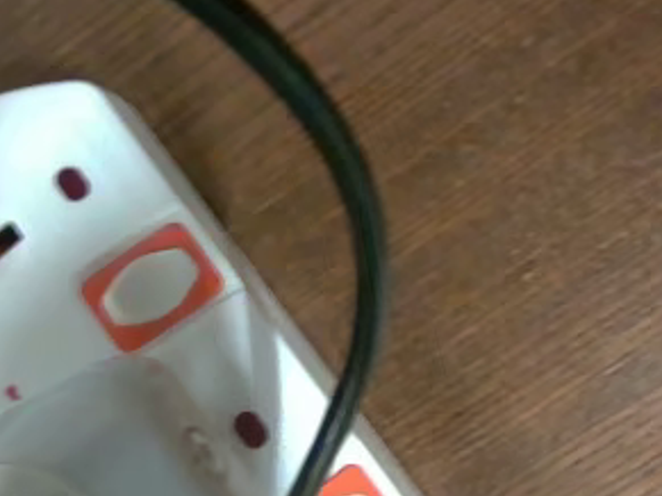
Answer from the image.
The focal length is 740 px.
depth of the red switch at (358, 485) relative to the white adapter at (155, 494), how much more
(1) 0.03 m
(2) 0.06 m
1
Range to the spot at (535, 472)?
(1) 0.24 m
(2) 0.39 m
(3) 0.09 m
(4) 0.15 m
4
How much distance separates the camera from the spot at (437, 201)?
(1) 0.27 m
(2) 0.15 m
2
Estimate depth: the spot at (160, 246).
(1) 0.14 m
(2) 0.21 m
(3) 0.09 m
1
What distance separates the spot at (401, 55) from the camera?
(1) 0.16 m
(2) 0.10 m
(3) 0.25 m
(4) 0.06 m
1
What is the distance between the camera and the spot at (519, 142)?
(1) 0.15 m
(2) 0.27 m
(3) 0.47 m
1
From the camera, how far is the spot at (205, 112)?
(1) 0.16 m
(2) 0.25 m
(3) 0.59 m
(4) 0.38 m
1
Report the depth value at the spot at (499, 451).
(1) 0.15 m
(2) 0.27 m
1
